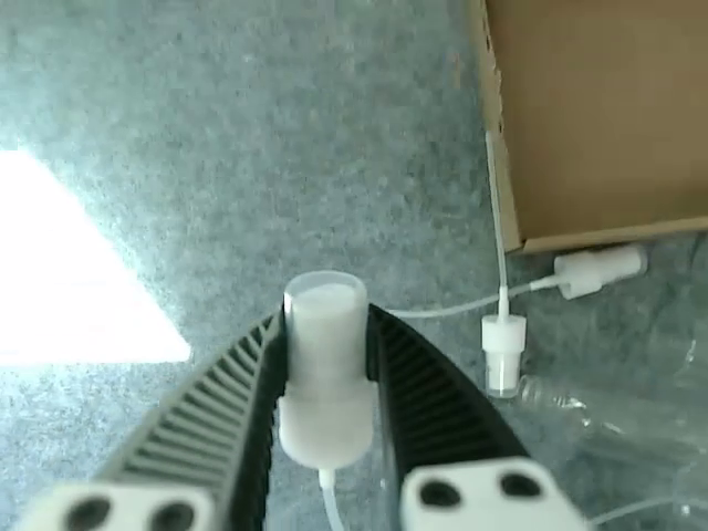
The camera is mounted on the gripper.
| camera-to-spot at <500, 288> distance (metres) | 0.27 |
| farther of the spot at <333, 143> and the spot at <238, 490> | spot at <333, 143> |
| the spot at <357, 143> z-depth (metres) | 0.28 |
| camera range to the spot at <326, 134> (metres) | 0.29 |
| the spot at <132, 30> range from camera (metres) | 0.30 |
| the spot at <333, 143> / the spot at <591, 412> distance (metres) | 0.20 |
